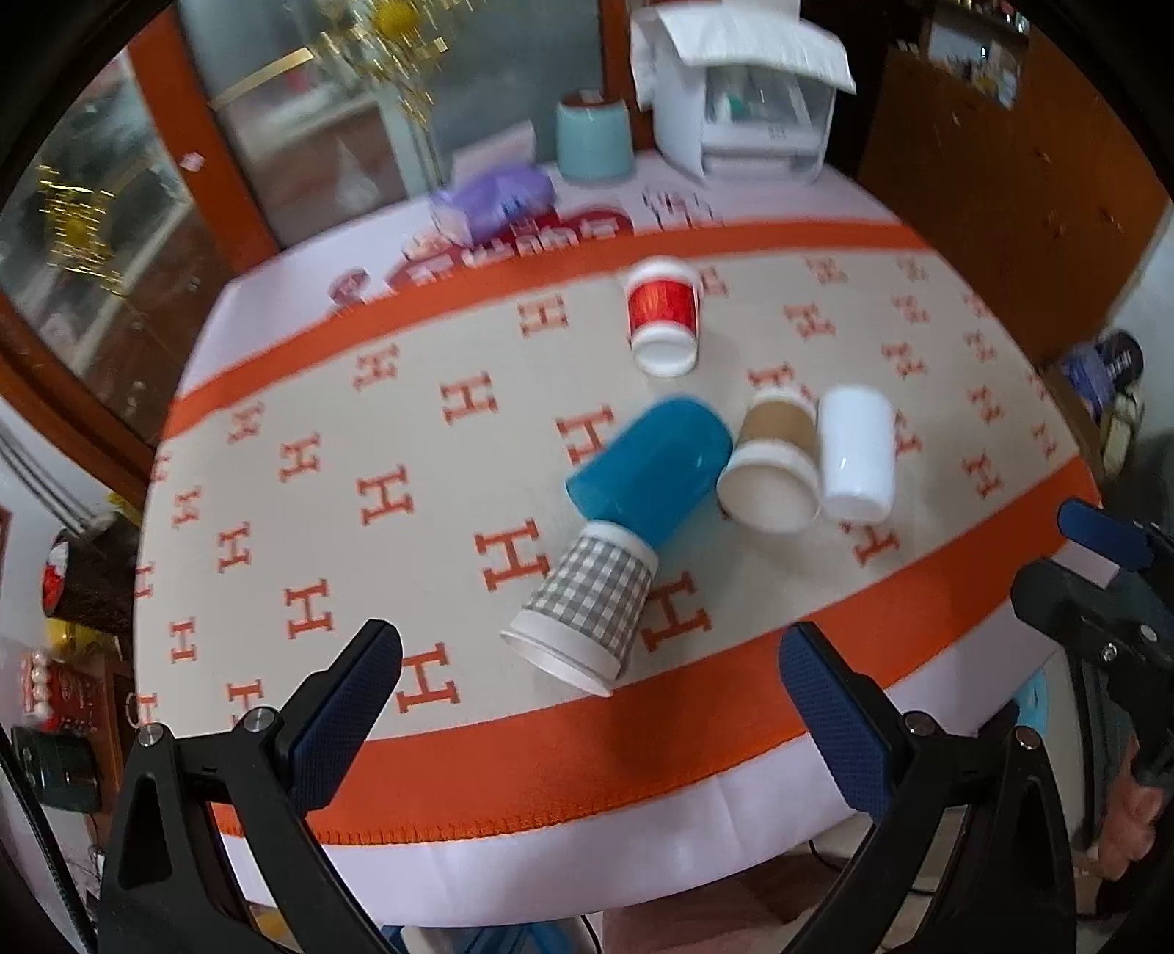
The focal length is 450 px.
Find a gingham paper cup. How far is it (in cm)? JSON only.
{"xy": [577, 627], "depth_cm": 22.1}
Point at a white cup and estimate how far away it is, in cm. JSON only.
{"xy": [858, 422], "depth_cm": 27.7}
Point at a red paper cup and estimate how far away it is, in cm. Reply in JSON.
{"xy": [662, 289], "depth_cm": 33.3}
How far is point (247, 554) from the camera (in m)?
0.318
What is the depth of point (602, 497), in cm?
26.0
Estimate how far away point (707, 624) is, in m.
0.280
